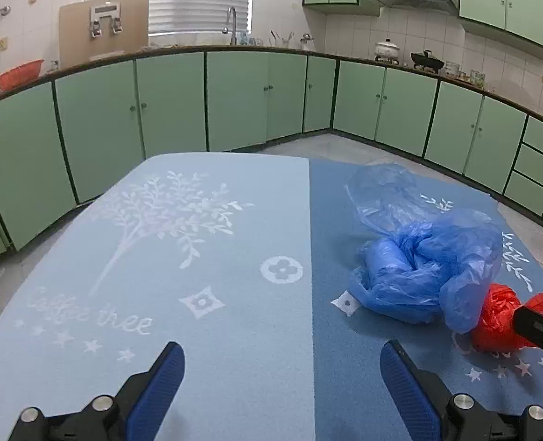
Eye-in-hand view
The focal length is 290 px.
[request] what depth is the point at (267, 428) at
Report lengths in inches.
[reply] 4.6
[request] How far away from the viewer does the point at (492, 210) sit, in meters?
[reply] 0.351
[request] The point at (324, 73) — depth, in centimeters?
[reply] 223.9
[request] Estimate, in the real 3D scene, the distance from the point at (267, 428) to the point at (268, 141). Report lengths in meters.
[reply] 2.275
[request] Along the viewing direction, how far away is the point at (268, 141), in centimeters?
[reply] 226.6
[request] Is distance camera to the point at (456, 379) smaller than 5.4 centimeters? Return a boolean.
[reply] false
